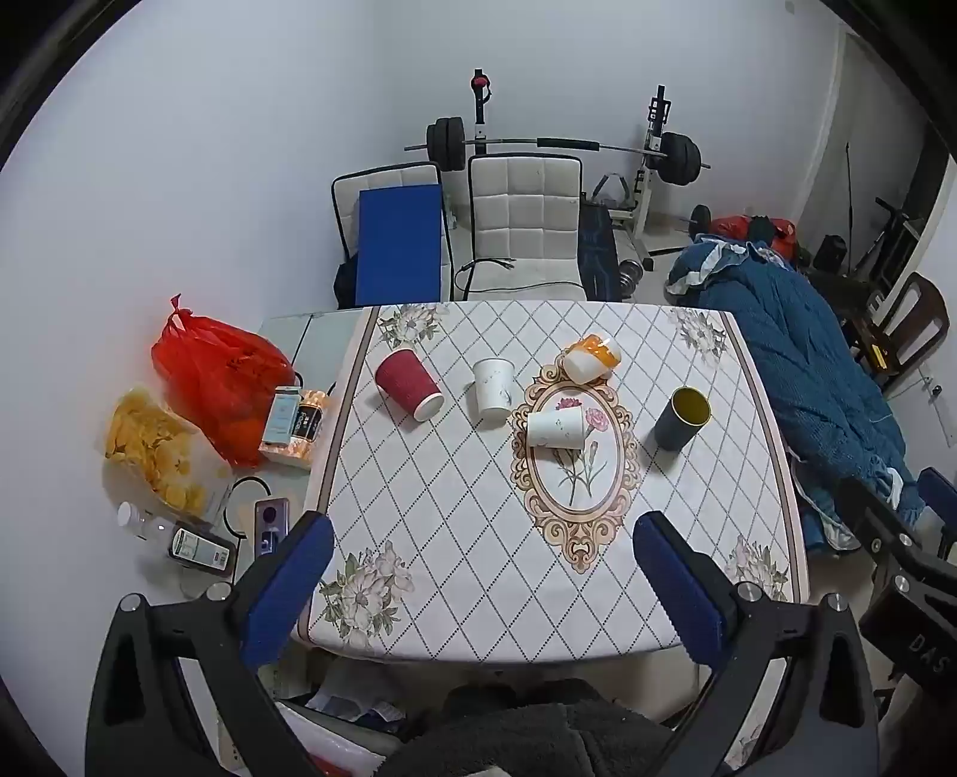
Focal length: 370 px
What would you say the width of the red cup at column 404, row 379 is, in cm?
7.3 cm, roughly.
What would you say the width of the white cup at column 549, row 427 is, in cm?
5.9 cm, roughly.
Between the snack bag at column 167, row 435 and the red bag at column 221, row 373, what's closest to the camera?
Looks like the snack bag.
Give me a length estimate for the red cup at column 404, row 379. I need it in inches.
It's 5.2 in long.
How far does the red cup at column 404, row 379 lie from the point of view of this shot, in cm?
61.8 cm or so.
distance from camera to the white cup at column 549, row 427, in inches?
Roughly 22.1 in.
